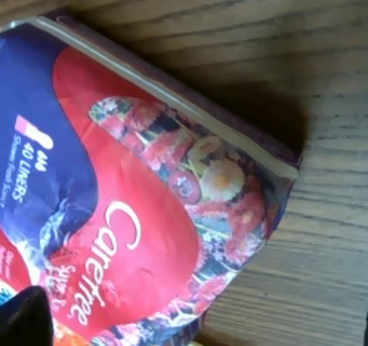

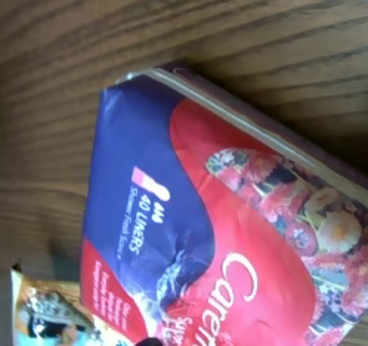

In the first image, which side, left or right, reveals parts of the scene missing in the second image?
right
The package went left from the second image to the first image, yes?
yes
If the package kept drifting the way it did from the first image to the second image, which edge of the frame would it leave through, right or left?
right
